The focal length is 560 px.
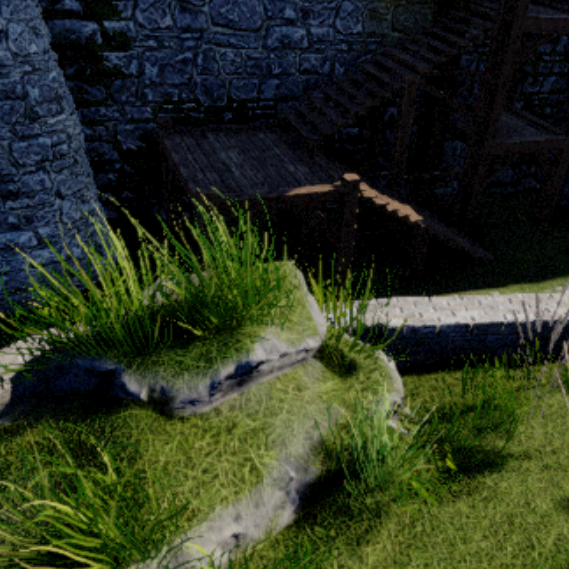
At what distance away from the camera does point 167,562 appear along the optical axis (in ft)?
9.32

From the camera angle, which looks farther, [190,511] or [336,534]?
[336,534]

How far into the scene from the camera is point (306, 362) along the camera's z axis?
14.5ft

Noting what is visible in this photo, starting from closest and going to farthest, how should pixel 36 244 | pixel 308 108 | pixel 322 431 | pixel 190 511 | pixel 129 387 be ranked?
pixel 190 511 → pixel 129 387 → pixel 322 431 → pixel 36 244 → pixel 308 108

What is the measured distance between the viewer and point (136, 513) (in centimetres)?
299

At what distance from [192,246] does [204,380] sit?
11.8m

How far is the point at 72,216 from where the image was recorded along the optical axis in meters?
13.0

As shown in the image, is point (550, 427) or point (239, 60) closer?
point (550, 427)

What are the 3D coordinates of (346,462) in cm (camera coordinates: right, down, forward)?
(47, 130, 399)

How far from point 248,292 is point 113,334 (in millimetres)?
922

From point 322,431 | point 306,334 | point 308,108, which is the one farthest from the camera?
point 308,108

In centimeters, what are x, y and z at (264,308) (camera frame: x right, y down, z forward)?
(-12, 19, 423)

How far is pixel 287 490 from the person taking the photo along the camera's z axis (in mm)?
3616

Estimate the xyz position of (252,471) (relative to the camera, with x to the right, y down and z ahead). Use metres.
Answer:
(-0.19, 1.19, 3.57)

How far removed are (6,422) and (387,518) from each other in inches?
102

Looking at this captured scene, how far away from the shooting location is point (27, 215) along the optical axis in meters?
12.5

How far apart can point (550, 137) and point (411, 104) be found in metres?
4.89

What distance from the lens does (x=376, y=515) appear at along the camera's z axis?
3.66 meters

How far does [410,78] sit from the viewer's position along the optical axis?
1313 centimetres

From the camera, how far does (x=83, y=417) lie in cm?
380

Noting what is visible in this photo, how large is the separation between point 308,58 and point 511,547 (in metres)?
14.5

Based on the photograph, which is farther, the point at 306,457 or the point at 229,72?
the point at 229,72

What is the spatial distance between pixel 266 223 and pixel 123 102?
4.65 m
